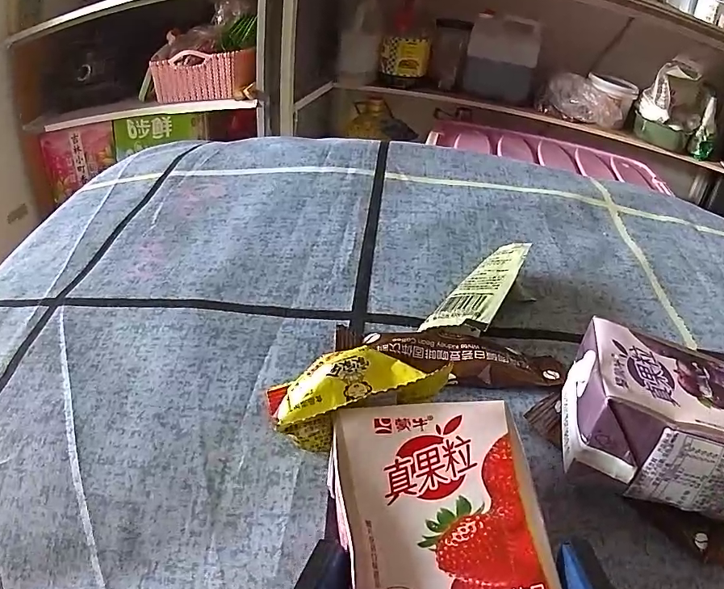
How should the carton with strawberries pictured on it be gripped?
Gently, without crushing it

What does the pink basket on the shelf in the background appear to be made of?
Plastic

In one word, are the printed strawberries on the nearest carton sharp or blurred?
Sharp

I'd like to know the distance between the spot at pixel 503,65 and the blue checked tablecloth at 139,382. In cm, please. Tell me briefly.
I get 109.6 centimetres.

